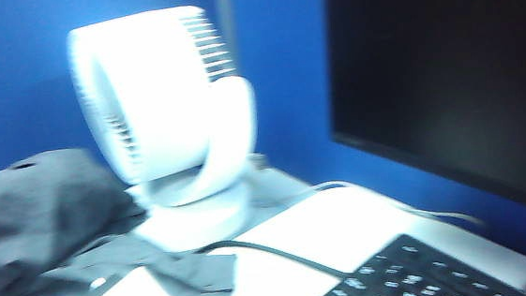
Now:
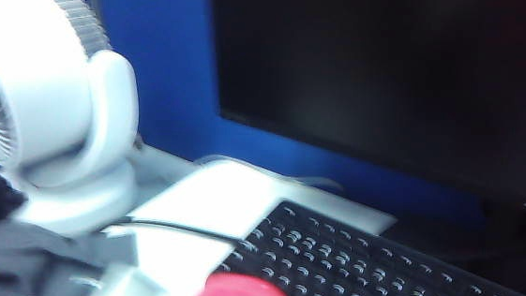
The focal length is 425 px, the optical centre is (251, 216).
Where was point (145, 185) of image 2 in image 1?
[261, 206]
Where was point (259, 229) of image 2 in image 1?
[370, 267]
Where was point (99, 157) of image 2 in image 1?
[215, 178]
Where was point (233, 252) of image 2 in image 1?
[337, 290]
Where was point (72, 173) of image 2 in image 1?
[190, 192]
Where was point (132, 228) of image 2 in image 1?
[237, 250]
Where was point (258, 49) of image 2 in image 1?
[380, 65]
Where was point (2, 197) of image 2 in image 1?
[125, 211]
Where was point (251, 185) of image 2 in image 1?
[370, 215]
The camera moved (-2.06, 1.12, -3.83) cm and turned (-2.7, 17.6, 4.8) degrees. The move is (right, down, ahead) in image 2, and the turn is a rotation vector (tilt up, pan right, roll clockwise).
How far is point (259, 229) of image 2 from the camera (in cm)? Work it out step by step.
Match in image 1: (370, 267)
Lens distortion: small
With the camera's turn undone = (370, 267) rotated by (2.7, -17.6, -4.8) degrees = (239, 241)
Shift in x = 239 − 259 = -20 px
Pixels from centre = 239 − 251 = -12 px
Depth = (focal length × move right − pixels from centre × move ahead) / shift = (425 × (-2.06) − (-12) × (-3.83)) / (-20) = (-875.5 − 45.96) / (-20) = -921.46 / (-20) = 46.1 cm
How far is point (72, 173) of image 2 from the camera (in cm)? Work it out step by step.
Match in image 1: (190, 192)
Lens distortion: small
With the camera's turn undone = (190, 192) rotated by (2.7, -17.6, -4.8) degrees = (42, 180)
Shift in x = 42 − 72 = -30 px
Pixels from centre = 42 − 251 = -209 px
Depth = (focal length × move right − pixels from centre × move ahead) / shift = (425 × (-2.06) − (-209) × (-3.83)) / (-30) = (-875.5 − 800.47) / (-30) = -1675.97 / (-30) = 55.9 cm
